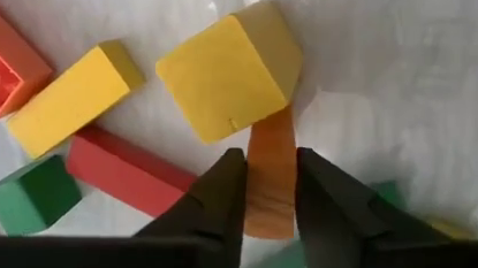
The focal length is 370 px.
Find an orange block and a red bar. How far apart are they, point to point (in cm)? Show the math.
Orange block: pixel (270, 174), depth ≈ 9.6 cm
Red bar: pixel (128, 170), depth ≈ 18.1 cm
Gap across the image ≈ 6.2 cm
Depth gap = 18.1 - 9.6 = 8.5 cm
Distance = √(gap across the image² + depth gap²) = √(6.2² + 8.5²) = 10.5 cm
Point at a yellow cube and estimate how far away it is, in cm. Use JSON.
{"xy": [232, 73], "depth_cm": 9.9}
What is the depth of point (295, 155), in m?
0.10
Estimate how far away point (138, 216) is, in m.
0.21
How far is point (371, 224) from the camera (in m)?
0.06
